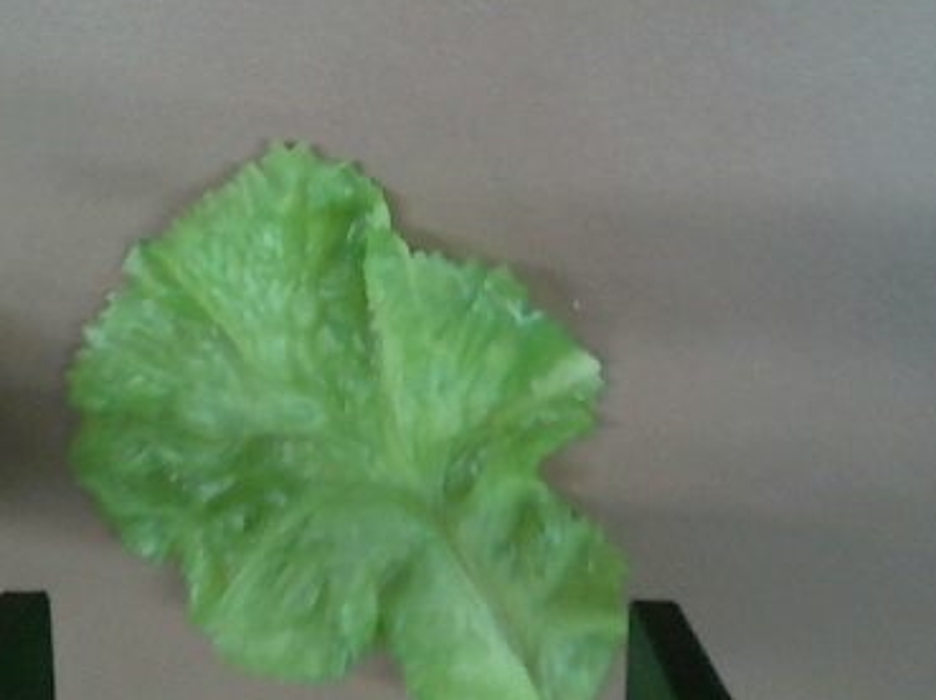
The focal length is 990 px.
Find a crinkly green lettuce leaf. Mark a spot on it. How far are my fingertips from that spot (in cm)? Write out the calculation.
Where the fingertips would meet: at (347, 620), depth: about 16.4 cm
Crinkly green lettuce leaf: at (356, 465), depth: about 23.5 cm
Forward = object depth - fingertip depth = 23.5 - 16.4 = 7.1 cm
Right of the fingertips: about -0.2 cm
Down from the fingertips: about -1.1 cm
Straight-line distance = sqrt(forward^2 + right^2 + down^2) = sqrt(7.1^2 + (-0.2)^2 + (-1.1)^2) = 7.2 cm
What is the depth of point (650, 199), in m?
0.231
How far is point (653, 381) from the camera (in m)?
0.240
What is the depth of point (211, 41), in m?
0.226
